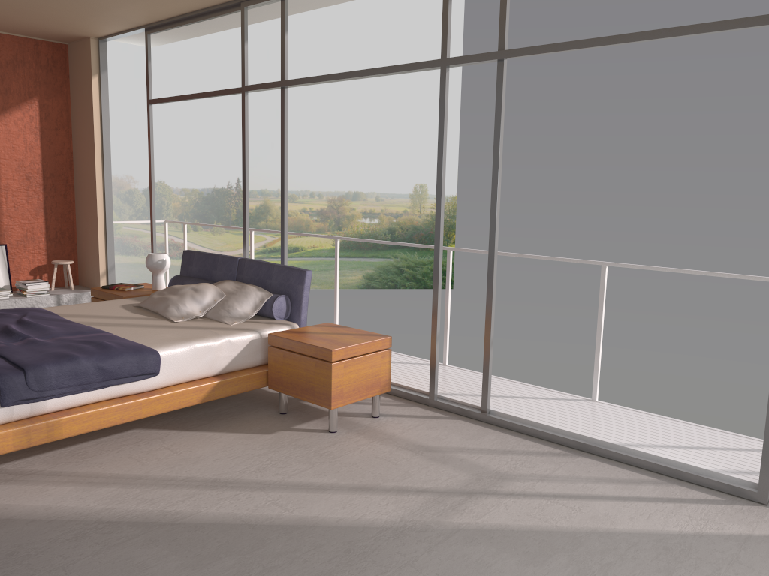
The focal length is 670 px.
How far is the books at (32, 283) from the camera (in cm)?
752.0
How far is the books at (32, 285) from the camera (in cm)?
752.0
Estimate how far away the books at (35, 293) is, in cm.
753.6
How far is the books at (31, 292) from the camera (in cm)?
751.4
